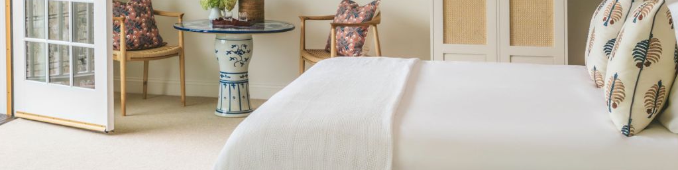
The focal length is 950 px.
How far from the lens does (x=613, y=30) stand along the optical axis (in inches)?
123

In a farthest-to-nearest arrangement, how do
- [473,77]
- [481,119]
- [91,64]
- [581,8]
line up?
[581,8]
[91,64]
[473,77]
[481,119]

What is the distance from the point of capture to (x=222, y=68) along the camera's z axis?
5.64 metres

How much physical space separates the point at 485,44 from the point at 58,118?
2.46 metres

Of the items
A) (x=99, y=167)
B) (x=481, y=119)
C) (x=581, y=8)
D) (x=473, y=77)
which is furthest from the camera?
(x=581, y=8)

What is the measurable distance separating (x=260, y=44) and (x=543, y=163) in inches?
160

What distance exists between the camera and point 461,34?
5425 mm

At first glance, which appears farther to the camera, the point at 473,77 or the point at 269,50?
the point at 269,50

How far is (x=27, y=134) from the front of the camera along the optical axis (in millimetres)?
5073

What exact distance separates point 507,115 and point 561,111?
19 centimetres

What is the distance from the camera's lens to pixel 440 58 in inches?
215

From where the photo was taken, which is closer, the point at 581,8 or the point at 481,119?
the point at 481,119

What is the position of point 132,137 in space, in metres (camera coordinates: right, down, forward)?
(-1.10, 0.28, 5.01)

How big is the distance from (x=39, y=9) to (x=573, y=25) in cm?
332

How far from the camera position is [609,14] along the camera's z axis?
10.5ft

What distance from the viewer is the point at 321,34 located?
6.10 meters

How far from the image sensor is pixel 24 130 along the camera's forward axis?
518cm

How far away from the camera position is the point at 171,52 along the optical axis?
586 centimetres

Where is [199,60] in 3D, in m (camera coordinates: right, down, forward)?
(-0.94, -0.16, 6.35)

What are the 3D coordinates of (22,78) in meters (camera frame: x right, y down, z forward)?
(-1.85, -0.04, 5.44)

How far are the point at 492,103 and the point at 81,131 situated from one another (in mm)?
3018

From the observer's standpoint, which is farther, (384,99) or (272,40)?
(272,40)

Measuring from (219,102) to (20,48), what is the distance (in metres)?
1.21
